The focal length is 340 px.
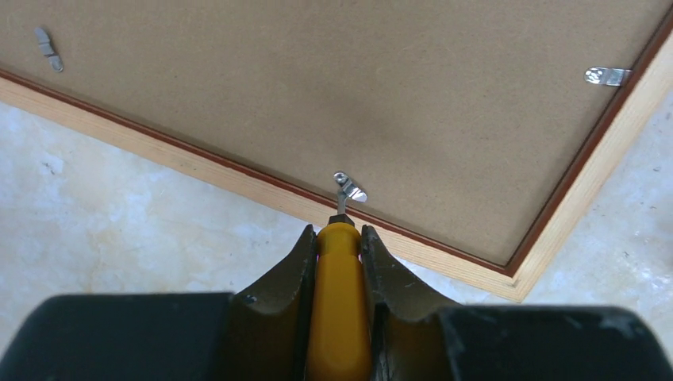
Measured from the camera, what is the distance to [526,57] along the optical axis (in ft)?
0.558

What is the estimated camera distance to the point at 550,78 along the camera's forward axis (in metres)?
0.172

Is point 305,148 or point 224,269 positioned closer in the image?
point 305,148

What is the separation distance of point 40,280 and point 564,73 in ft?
1.246

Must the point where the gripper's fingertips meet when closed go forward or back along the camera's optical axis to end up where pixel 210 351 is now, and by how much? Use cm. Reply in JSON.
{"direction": "back", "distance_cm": 11.5}

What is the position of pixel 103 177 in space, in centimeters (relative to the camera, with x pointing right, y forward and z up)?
(-16.1, 22.9, 0.9)

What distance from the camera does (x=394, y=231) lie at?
20.4 centimetres

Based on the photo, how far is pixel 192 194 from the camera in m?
0.225

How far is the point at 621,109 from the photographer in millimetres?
167

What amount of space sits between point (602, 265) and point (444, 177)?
0.116m

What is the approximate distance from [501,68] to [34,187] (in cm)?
30.9

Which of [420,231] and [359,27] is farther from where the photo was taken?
[420,231]

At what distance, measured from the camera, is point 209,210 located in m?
0.227

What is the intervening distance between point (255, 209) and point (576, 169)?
0.187 m

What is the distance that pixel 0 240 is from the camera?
0.255 metres

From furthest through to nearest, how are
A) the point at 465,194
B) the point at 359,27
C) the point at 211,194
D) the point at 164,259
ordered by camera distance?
1. the point at 164,259
2. the point at 211,194
3. the point at 465,194
4. the point at 359,27

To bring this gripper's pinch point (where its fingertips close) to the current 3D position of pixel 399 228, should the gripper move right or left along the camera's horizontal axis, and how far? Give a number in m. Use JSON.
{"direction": "right", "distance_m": 0.035}

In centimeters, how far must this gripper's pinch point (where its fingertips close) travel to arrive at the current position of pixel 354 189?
5.7

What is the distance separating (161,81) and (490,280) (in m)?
0.226

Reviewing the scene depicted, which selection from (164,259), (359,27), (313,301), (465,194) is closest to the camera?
(313,301)

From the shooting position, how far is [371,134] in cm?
19.1

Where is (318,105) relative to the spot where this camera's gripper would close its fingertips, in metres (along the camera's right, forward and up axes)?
(-0.013, 0.040, 0.066)

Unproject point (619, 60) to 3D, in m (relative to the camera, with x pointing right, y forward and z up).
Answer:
(0.136, 0.166, 0.064)

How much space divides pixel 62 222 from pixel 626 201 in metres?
0.368

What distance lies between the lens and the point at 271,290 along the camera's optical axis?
81 mm

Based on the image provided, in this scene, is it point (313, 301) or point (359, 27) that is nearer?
point (313, 301)

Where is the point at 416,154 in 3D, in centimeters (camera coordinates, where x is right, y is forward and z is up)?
(4.1, 19.1, 2.0)
